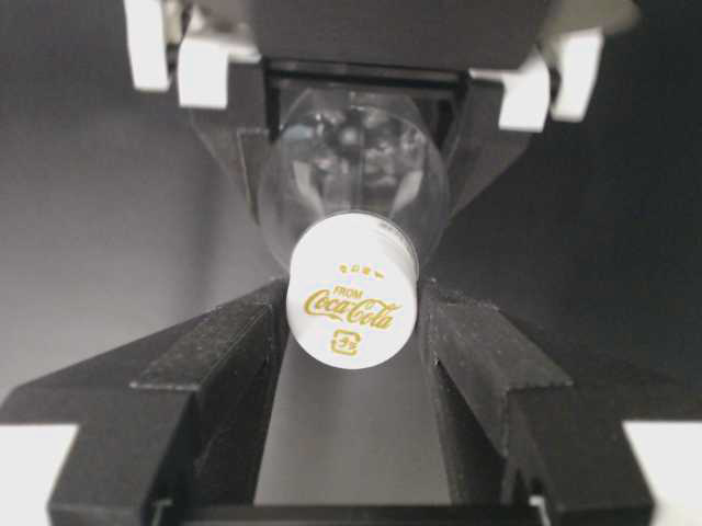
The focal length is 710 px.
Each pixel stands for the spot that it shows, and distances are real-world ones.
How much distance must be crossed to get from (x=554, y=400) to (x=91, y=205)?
1.057ft

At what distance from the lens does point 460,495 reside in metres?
0.122

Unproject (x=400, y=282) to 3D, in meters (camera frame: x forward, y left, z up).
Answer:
(0.156, -0.012, -0.002)

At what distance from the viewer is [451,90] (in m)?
0.246

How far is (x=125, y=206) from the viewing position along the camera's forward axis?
36.3cm

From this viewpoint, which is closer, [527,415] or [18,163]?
[527,415]

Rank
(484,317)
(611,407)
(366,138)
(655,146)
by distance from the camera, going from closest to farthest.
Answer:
(611,407)
(484,317)
(366,138)
(655,146)

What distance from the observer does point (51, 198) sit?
0.362m

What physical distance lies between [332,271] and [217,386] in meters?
0.056

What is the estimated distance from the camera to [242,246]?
0.371 metres

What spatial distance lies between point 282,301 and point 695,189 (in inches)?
11.15

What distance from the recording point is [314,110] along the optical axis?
229mm

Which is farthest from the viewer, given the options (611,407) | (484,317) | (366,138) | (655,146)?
(655,146)

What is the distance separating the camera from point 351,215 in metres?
0.171

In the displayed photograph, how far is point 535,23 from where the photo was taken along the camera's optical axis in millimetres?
135

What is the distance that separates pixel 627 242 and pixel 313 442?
8.12 inches

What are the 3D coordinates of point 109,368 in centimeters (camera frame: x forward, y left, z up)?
(9.6, 3.2, -1.3)

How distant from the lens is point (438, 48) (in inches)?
5.74

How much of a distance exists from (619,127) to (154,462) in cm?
32.2

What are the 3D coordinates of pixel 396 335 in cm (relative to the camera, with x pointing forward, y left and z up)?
(16.1, -1.1, -1.4)

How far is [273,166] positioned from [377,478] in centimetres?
25.5

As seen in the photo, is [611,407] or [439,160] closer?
[611,407]

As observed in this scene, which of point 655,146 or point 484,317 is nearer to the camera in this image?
point 484,317
